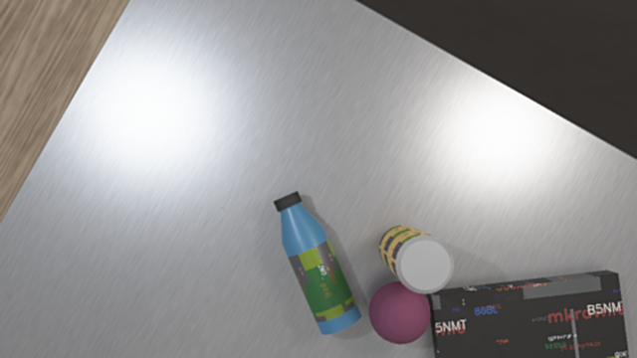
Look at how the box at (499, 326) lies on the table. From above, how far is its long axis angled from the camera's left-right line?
roughly 7 degrees

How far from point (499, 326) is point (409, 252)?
roughly 189 millimetres

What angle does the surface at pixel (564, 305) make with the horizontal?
roughly 0 degrees

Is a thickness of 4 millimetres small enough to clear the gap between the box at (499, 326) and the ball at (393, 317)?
yes

